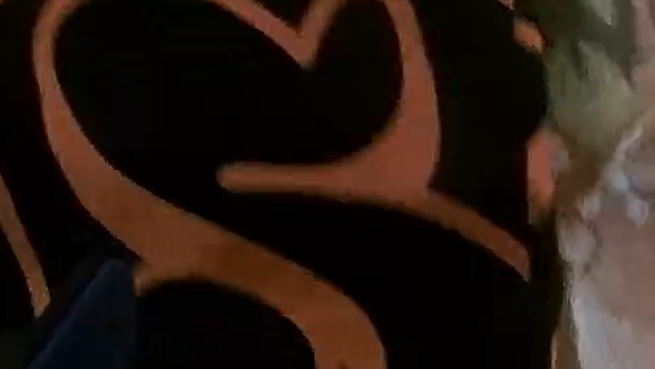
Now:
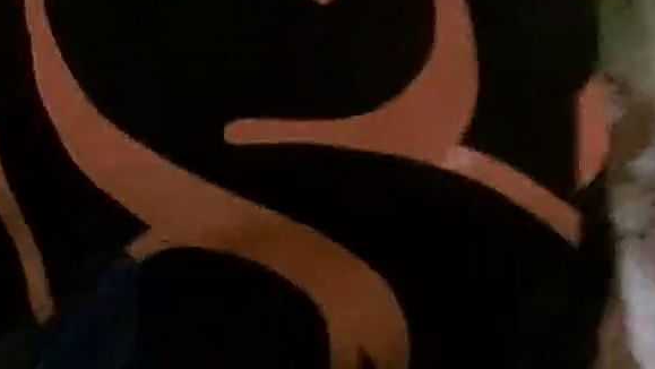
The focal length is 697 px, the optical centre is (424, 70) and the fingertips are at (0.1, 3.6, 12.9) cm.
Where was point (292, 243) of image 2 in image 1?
[279, 276]
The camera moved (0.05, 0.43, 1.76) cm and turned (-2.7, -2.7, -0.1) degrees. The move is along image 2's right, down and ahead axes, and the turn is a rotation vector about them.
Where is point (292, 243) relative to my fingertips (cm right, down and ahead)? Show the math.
In image 1: (279, 276)
Lens distortion: small
With the camera's turn undone = (279, 276) rotated by (2.7, 2.7, 0.1) degrees = (314, 239)
Shift in x = 314 - 292 = 22 px
Pixels from centre = 314 - 424 = -110 px
Depth = (focal length * move right - pixels from centre * move ahead) / shift = (697 * 0.05 - (-110) * 1.76) / 22 = (34.85 - (-193.6)) / 22 = 228.45 / 22 = 10.4 cm
Right of the camera = (x - centre x) * depth / focal length = (292 - 424) * 10.4 / 697 = -2.0 cm
Down from the camera = (y - centre y) * depth / focal length = (243 - 70) * 10.4 / 697 = 2.6 cm
Offset = (right, down, depth) - fingertips = (-2.0, 2.6, 10.4) - (0.1, 3.6, 12.9) = (-2.1, -1.0, -2.5) cm
Between the fingers? maybe
